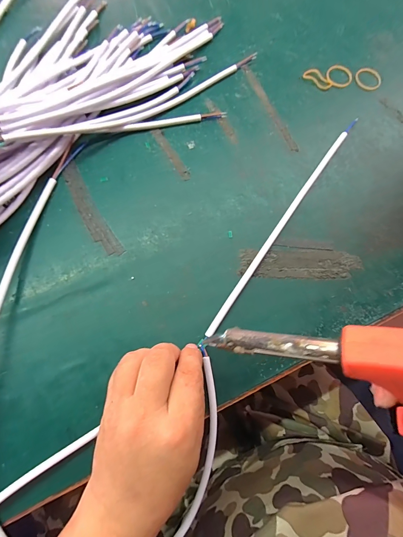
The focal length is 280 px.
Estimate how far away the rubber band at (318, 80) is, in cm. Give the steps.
Opposite edges: (305, 71), (331, 87)
Physical span ~ 3.7 cm
Apparent span = sqrt((331 - 305)**2 + (87 - 71)**2) = 31 px
Distance = focal length * physical span / apparent span = 280 * 3.7 / 31 = 33.4 cm
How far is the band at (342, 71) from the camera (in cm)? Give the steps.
Opposite edges: (325, 76), (352, 76)
Physical span ~ 3.3 cm
Apparent span = 352 - 325 = 27 px
Distance = focal length * physical span / apparent span = 280 * 3.3 / 27 = 34.2 cm
